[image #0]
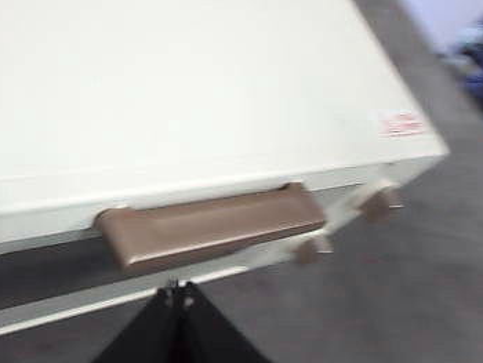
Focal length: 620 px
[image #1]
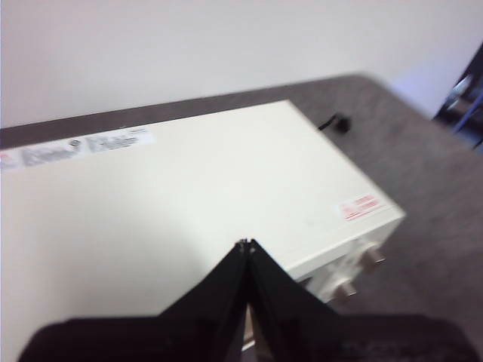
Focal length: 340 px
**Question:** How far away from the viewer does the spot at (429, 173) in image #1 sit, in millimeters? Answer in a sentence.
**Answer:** Looking through the camera, the spot at (429, 173) in image #1 is about 726 millimetres away.

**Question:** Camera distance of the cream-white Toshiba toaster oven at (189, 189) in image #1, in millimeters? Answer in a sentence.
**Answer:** The z-distance from the camera to the cream-white Toshiba toaster oven at (189, 189) in image #1 is 311 millimetres.

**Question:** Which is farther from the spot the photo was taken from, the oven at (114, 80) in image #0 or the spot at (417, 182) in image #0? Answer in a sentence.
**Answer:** Between the oven at (114, 80) in image #0 and the spot at (417, 182) in image #0, the object deeper in the scene is the spot at (417, 182) in image #0.

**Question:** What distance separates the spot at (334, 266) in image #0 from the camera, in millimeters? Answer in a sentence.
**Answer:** The distance from the camera to the spot at (334, 266) in image #0 is 629 millimetres.

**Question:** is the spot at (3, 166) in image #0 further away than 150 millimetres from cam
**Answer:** Yep

